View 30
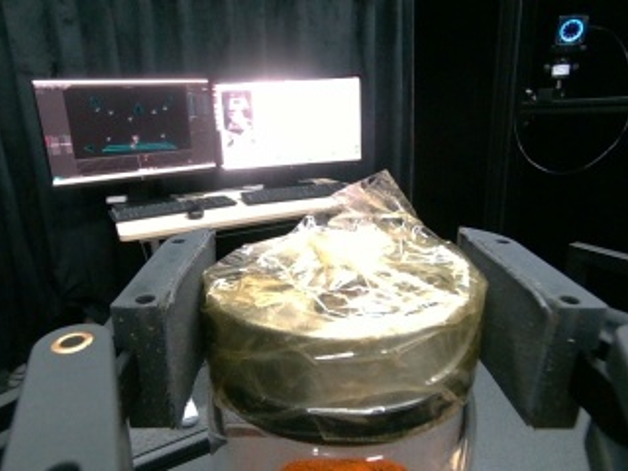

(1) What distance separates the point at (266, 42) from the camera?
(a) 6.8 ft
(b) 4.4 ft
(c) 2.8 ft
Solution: a
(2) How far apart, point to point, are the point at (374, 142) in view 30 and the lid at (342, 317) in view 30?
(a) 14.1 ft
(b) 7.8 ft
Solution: b
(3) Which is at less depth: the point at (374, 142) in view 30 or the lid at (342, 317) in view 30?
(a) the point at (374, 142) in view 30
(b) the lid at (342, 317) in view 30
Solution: b
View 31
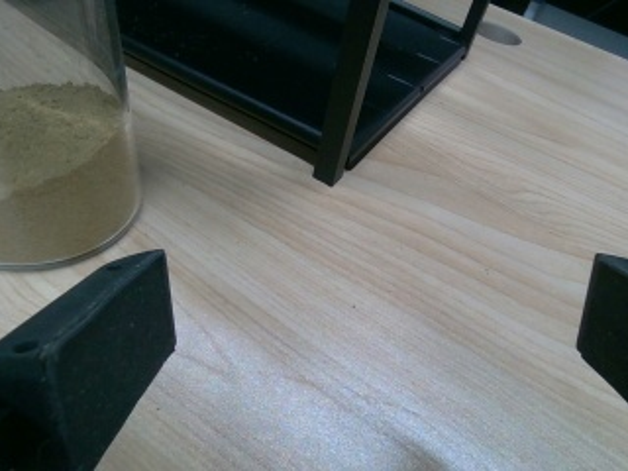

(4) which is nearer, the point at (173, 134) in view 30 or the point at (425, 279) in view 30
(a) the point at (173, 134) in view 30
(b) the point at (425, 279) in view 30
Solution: b
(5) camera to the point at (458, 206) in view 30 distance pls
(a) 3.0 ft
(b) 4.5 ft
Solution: b
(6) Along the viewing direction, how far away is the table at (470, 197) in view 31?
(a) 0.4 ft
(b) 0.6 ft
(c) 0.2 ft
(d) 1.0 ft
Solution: a
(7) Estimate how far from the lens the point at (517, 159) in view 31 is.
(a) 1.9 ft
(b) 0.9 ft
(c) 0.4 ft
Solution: c
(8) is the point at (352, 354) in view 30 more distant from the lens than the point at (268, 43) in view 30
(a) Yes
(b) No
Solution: b
